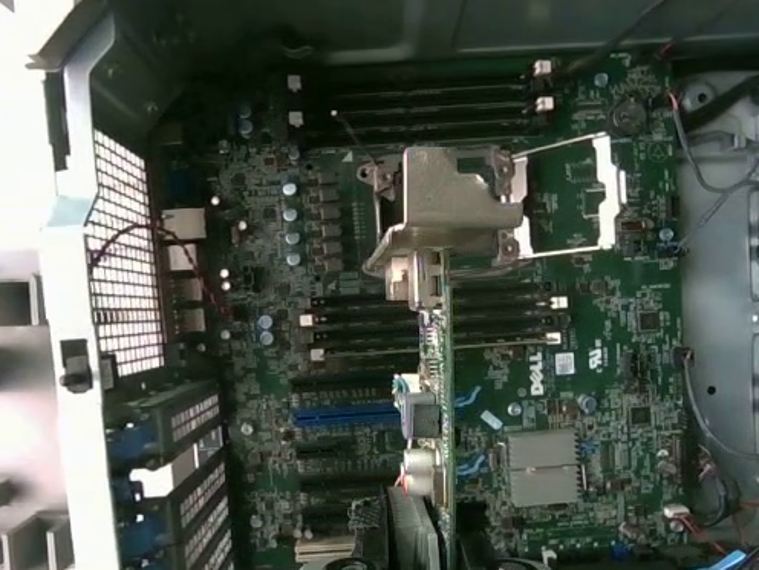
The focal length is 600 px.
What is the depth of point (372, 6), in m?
0.299
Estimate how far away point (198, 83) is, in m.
0.356
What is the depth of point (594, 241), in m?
0.366
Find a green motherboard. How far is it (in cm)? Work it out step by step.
Pixel: (566, 339)
Edges: (209, 329), (679, 293)
Size in the image = sqrt((679 - 209)^2 + (329 - 293)^2) = 471 px
Physical size: about 28.8 cm
Distance = focal length * physical size / size in the image = 600 * 28.8 / 471 = 36.7 cm
